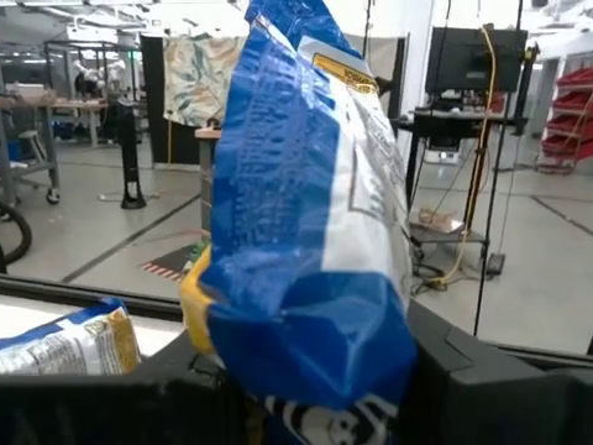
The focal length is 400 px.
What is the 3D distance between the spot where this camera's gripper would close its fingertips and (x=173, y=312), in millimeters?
368

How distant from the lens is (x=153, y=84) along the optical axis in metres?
4.595

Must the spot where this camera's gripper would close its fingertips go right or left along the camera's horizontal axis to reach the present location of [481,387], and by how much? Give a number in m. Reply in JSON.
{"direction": "right", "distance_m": 0.022}

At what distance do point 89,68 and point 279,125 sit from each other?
18.984 ft

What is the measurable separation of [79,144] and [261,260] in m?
6.110

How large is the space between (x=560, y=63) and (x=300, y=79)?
715.8 cm

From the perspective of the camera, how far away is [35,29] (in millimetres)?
4541

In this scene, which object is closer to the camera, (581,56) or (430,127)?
(430,127)

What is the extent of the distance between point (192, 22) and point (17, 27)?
209.8 cm

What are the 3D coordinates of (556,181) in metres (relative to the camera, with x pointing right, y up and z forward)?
(3.387, 0.541, 5.518)

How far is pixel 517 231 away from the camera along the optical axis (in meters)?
3.598

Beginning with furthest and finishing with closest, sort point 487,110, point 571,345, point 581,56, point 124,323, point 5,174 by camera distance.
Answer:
1. point 581,56
2. point 5,174
3. point 487,110
4. point 571,345
5. point 124,323

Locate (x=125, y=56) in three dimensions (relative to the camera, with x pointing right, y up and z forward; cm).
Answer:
(-220.1, 213.5, 495.6)

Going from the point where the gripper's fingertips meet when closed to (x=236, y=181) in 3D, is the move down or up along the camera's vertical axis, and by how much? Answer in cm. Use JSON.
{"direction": "up", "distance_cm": 2.6}

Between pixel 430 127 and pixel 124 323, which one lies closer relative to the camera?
pixel 124 323

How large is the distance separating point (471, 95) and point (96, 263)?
8.469 ft

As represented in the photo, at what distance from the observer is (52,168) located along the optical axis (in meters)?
3.348

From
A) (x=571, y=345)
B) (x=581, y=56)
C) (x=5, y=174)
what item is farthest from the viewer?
(x=581, y=56)

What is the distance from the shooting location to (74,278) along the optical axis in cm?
215.5

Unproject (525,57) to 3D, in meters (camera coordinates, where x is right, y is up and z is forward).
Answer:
(1.324, 0.959, 2.436)

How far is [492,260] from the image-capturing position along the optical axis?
2865 mm

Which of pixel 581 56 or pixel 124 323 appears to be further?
pixel 581 56

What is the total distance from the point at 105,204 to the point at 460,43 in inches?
118.27

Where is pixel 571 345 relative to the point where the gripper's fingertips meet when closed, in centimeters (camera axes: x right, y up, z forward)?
(130.2, -56.7, 189.7)

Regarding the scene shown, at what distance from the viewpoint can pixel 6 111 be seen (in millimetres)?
2864

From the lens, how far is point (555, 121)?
20.141 feet

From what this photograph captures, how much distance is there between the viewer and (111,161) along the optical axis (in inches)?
193.33
